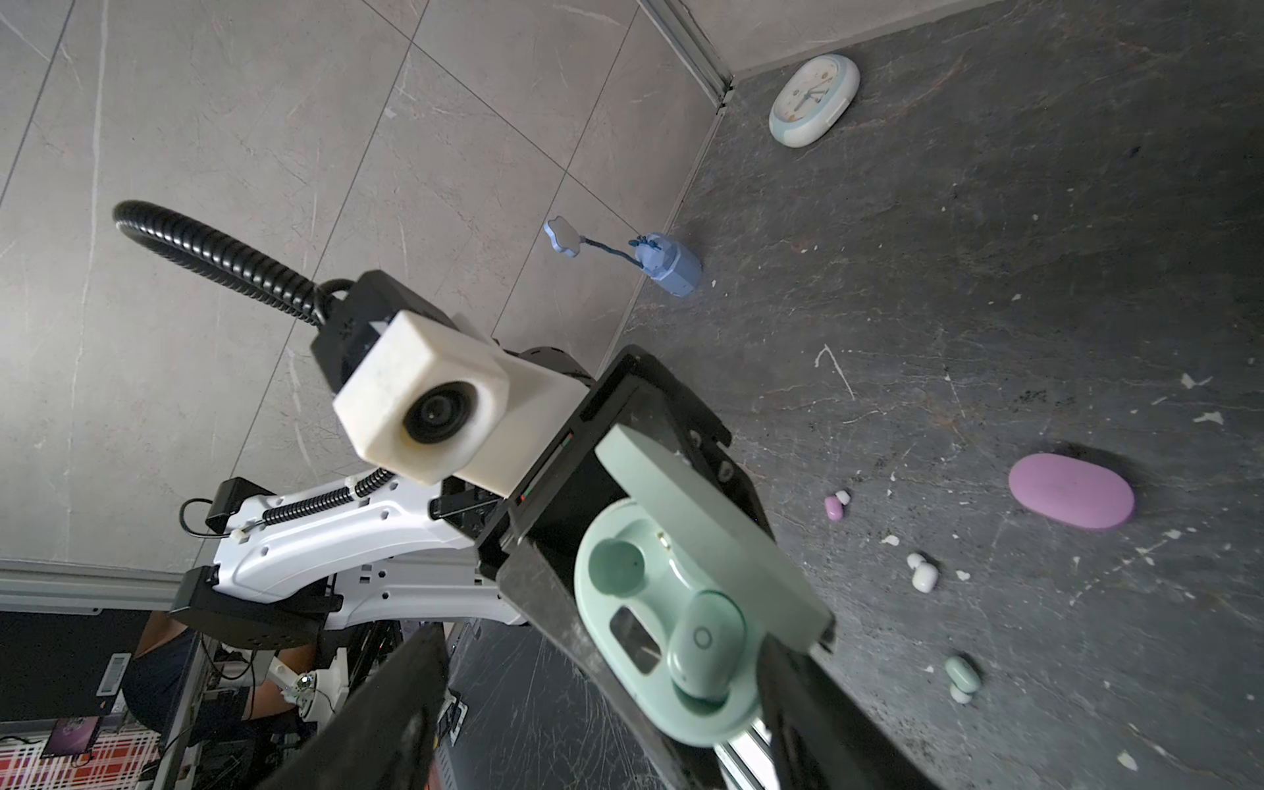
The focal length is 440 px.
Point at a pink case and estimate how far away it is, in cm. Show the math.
Pixel: (1060, 486)
Edge pixels: (1061, 521), (1081, 461)
Span in pixels = √((1081 - 1061)² + (521 - 461)²) = 63 px
Actual span ≈ 4.1 cm
Depth = focal length · actual span / span in pixels = 440 · 4.1 / 63 = 28.6 cm
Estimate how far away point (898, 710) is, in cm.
34.4
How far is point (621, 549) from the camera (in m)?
0.124
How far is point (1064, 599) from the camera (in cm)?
29.9
